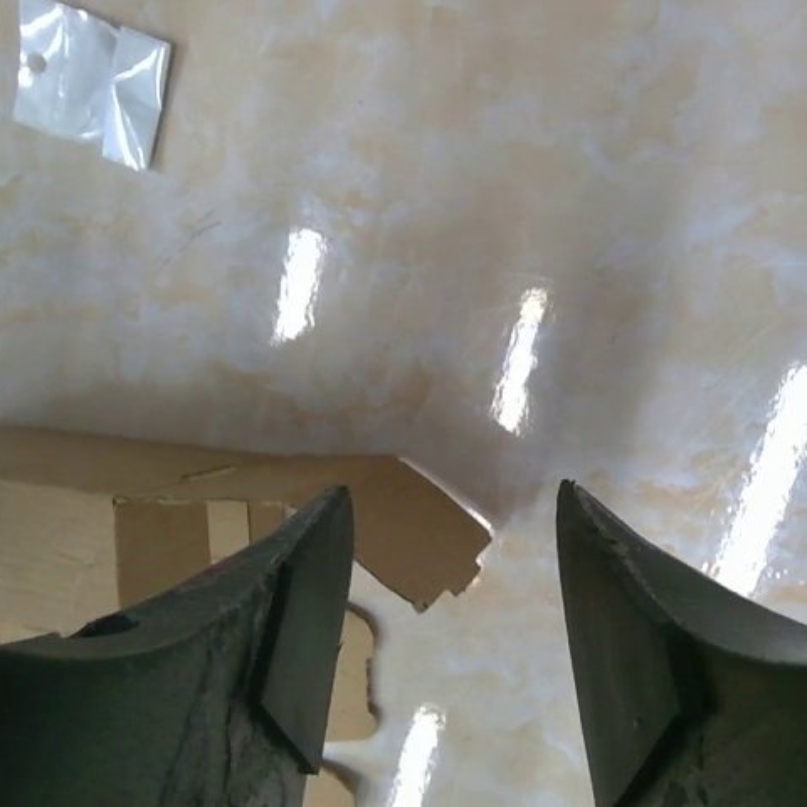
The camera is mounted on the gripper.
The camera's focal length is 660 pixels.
Q1. Left or right: where is the box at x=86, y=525 relative to the jaws?
A1. Left

Q2. Depth reading at the box? Answer in centimetres. Say it as you would aloud.
A2. Twenty centimetres

